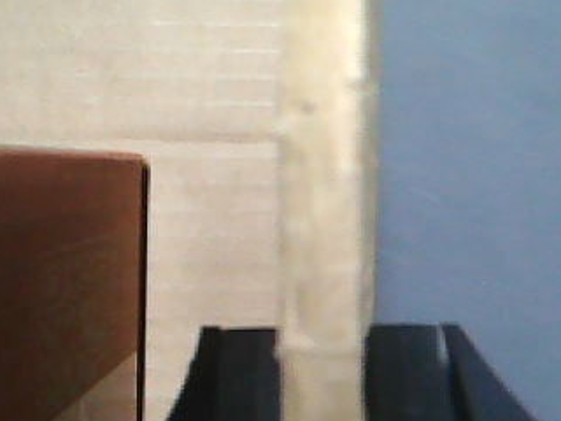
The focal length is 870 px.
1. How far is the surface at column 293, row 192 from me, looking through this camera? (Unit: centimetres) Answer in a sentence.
From the lens, the surface at column 293, row 192 is about 8.1 cm away.
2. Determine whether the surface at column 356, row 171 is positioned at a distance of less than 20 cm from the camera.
yes
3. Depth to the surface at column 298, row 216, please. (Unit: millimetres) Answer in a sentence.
In this image, the depth of the surface at column 298, row 216 is roughly 81 mm.
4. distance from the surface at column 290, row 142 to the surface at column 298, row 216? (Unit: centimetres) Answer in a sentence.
The direct distance between the surface at column 290, row 142 and the surface at column 298, row 216 works out to 0.7 cm.
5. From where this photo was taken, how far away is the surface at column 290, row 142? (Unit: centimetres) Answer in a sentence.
The range from the camera to the surface at column 290, row 142 is 8.1 cm.
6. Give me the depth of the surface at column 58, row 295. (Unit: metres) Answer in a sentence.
The estimated depth of the surface at column 58, row 295 from the camera is 0.190 m.
